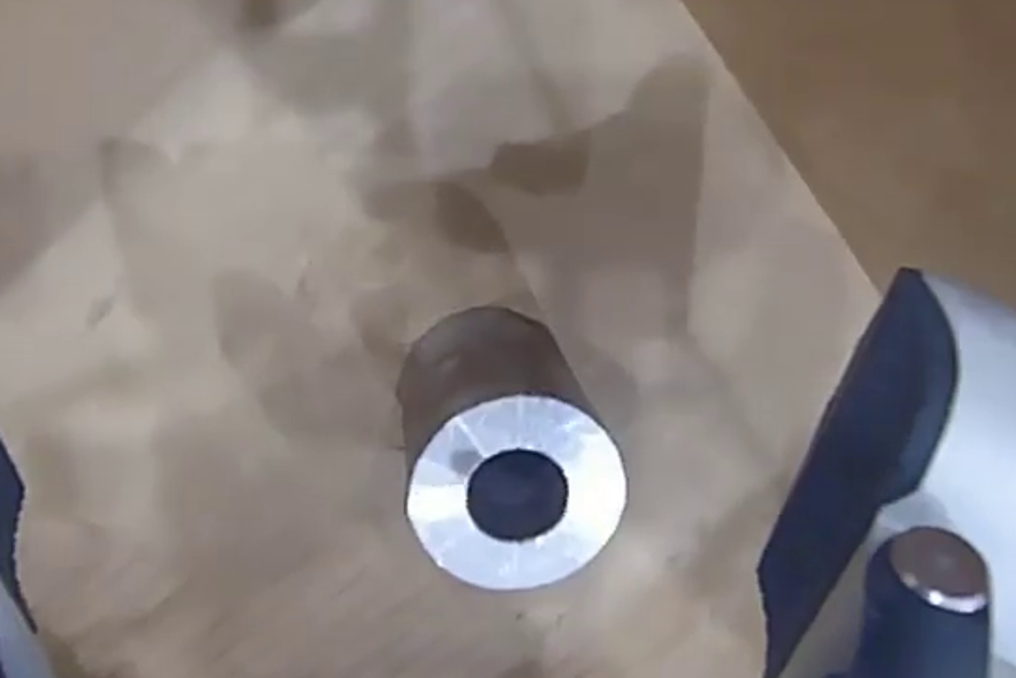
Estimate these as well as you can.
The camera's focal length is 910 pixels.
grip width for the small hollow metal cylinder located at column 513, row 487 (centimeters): 3.7
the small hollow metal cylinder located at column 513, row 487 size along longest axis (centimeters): 5.6
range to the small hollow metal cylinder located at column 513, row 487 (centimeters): 16.8
